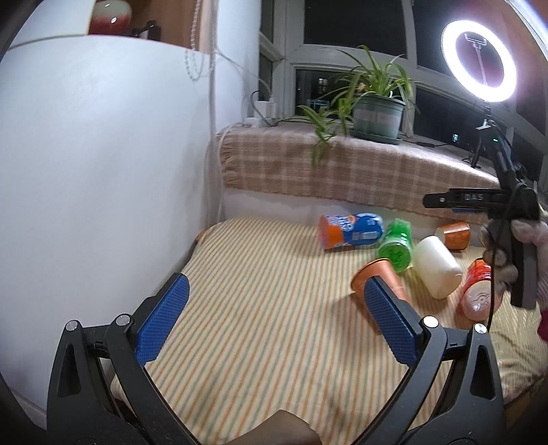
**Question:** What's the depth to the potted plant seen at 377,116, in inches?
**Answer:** ~16.8 inches

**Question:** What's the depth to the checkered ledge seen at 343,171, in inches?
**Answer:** ~16.5 inches

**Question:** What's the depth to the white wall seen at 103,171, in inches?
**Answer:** ~8.1 inches

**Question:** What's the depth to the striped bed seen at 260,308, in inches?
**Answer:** ~10.8 inches

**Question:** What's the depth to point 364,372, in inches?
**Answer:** ~7.1 inches

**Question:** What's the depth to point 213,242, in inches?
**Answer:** ~16.2 inches

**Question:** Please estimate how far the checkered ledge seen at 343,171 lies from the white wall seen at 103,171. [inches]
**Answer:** ~16.9 inches

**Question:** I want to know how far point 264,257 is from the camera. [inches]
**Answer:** ~14.8 inches

